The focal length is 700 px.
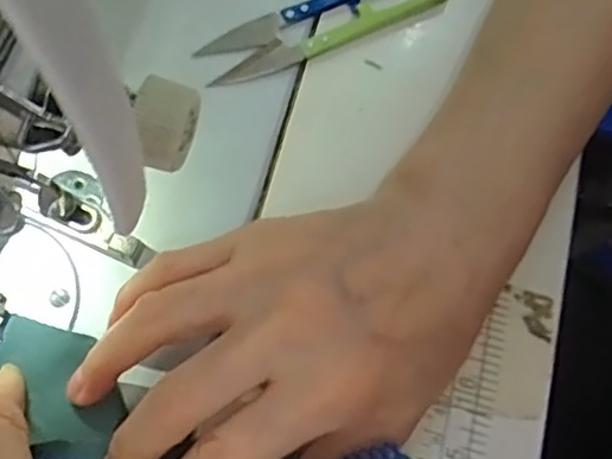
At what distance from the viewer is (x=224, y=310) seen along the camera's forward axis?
0.694ft

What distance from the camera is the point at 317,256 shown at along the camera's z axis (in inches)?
8.33

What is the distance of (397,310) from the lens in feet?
0.692

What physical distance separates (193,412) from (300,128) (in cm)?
13.4

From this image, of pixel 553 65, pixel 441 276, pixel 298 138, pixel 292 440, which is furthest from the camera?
pixel 298 138

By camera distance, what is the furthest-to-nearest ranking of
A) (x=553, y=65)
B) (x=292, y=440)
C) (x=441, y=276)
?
(x=553, y=65), (x=441, y=276), (x=292, y=440)

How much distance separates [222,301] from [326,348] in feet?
0.122

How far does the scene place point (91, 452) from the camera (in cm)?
23.1

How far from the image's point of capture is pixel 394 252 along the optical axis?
0.219m

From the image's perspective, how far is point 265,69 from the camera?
11.52 inches

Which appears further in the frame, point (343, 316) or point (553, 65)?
point (553, 65)

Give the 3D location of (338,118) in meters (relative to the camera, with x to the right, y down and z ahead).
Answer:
(0.013, -0.047, 0.293)

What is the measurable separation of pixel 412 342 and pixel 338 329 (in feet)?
0.082

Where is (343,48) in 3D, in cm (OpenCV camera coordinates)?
(1.5, -7.7, 29.7)

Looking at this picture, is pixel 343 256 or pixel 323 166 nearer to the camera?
pixel 343 256

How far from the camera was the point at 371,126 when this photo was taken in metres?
0.297

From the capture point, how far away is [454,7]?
12.05 inches

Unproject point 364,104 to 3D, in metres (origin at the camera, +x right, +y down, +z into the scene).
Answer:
(0.024, -0.053, 0.297)

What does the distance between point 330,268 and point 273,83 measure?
0.112 metres

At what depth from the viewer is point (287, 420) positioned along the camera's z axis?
19.6 cm

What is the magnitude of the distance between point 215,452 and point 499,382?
0.114 meters

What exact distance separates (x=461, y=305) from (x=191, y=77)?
0.147 m

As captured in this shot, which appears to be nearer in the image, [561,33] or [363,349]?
[363,349]
